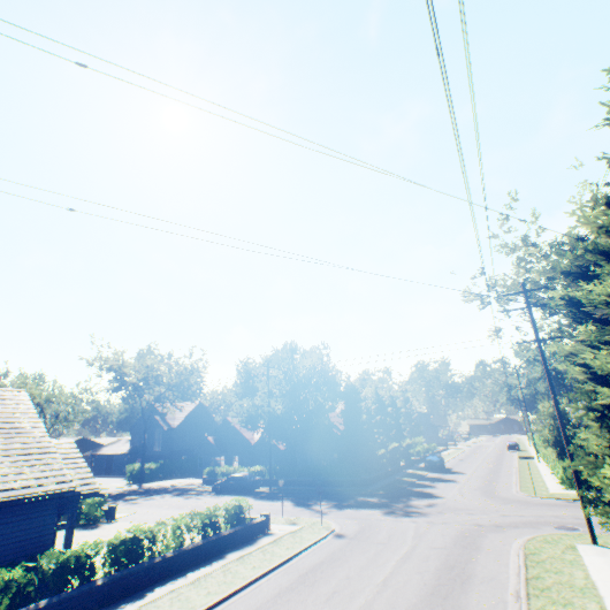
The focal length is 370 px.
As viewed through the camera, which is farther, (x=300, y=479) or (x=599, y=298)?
(x=300, y=479)

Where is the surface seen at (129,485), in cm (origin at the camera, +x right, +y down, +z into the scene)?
(-2179, 2235, 4613)

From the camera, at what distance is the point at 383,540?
18.0 meters

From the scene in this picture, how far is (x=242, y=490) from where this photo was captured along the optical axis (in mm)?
34851

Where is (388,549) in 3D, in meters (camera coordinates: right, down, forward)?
(3.69, 10.86, 16.63)

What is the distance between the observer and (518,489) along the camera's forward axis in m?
28.4

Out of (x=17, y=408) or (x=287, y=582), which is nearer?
(x=287, y=582)

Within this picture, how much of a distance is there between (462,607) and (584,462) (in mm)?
7350

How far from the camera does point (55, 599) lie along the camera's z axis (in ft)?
36.9

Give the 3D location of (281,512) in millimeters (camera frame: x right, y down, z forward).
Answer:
(-1624, 14174, 25457)

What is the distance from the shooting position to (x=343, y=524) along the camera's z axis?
21.4 meters

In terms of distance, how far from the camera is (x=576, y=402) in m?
14.2

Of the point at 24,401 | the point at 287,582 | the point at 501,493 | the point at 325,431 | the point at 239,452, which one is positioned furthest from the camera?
the point at 239,452

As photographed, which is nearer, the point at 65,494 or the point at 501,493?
the point at 65,494

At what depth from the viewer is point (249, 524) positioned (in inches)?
761

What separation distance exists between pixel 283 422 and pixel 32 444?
26562 mm

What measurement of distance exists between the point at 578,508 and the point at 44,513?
27.5 m

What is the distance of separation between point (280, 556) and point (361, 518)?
26.3 ft

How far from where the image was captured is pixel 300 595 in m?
12.5

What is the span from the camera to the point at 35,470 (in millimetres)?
14616

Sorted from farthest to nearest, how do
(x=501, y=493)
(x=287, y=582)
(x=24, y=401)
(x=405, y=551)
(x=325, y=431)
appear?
(x=325, y=431) > (x=501, y=493) > (x=24, y=401) > (x=405, y=551) > (x=287, y=582)

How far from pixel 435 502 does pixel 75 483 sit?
2229cm

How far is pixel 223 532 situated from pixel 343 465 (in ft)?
65.5
